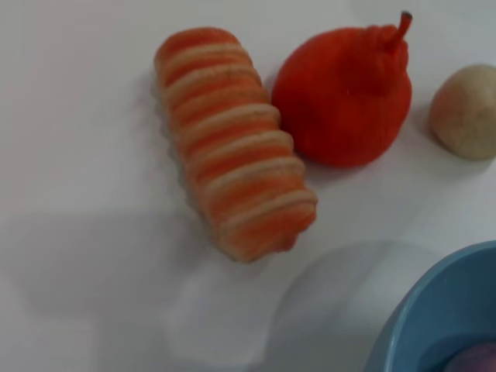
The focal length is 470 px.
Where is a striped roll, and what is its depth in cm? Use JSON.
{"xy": [245, 172], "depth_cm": 23.7}
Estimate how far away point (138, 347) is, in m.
0.23
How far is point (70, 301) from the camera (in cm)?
23.5
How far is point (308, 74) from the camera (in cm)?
26.4
